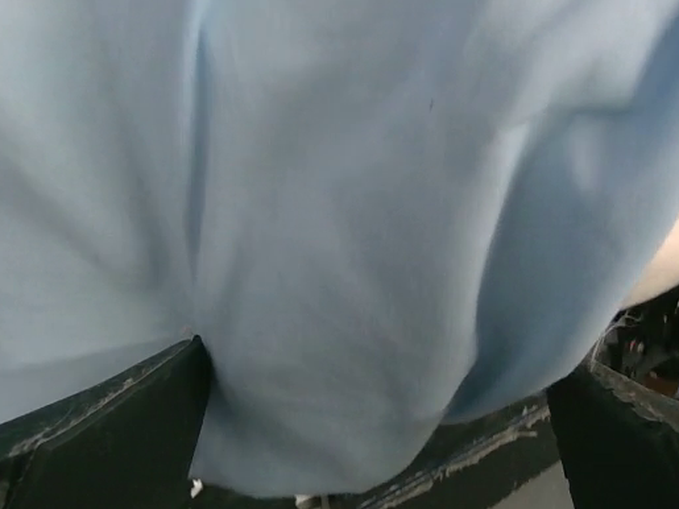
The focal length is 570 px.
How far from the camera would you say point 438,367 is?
0.379 feet

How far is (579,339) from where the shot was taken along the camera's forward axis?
0.103 meters

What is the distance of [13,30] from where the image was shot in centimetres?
12.8

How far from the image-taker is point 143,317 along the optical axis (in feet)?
0.493

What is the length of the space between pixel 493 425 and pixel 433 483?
0.196 ft

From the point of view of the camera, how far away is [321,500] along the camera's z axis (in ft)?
0.986

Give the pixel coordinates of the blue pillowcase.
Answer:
(335, 220)

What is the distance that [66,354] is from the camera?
0.151 m

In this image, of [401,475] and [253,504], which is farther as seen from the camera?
[401,475]

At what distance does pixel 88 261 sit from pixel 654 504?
0.132 meters

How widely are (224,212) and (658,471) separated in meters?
0.094

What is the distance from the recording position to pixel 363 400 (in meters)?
0.126

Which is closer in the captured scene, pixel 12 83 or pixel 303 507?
pixel 12 83

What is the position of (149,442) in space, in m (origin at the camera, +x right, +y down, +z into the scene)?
(-0.037, 0.037, 0.113)

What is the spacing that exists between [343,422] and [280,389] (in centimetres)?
1.6

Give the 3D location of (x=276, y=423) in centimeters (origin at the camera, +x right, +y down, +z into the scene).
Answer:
(-1.5, 4.0, 13.5)

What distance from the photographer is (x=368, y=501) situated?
12.50 inches

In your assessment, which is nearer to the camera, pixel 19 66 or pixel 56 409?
pixel 56 409
